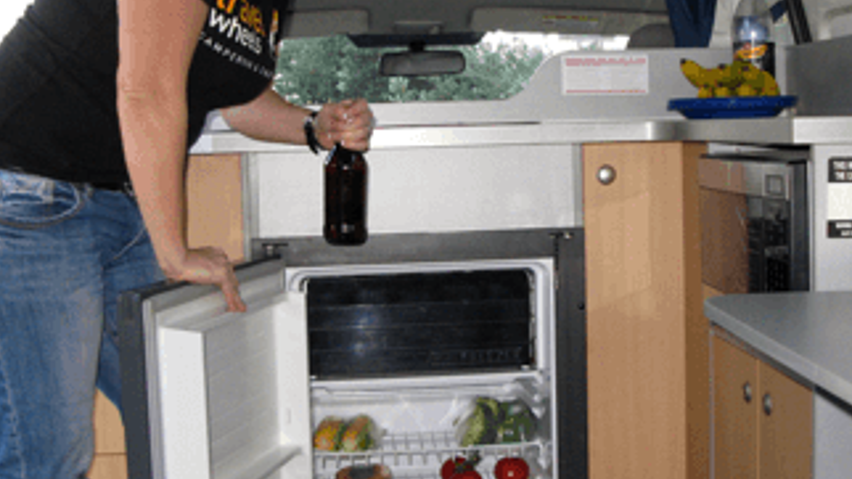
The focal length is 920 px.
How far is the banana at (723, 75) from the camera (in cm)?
225.8
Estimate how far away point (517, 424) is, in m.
2.415
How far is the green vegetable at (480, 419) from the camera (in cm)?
242.4
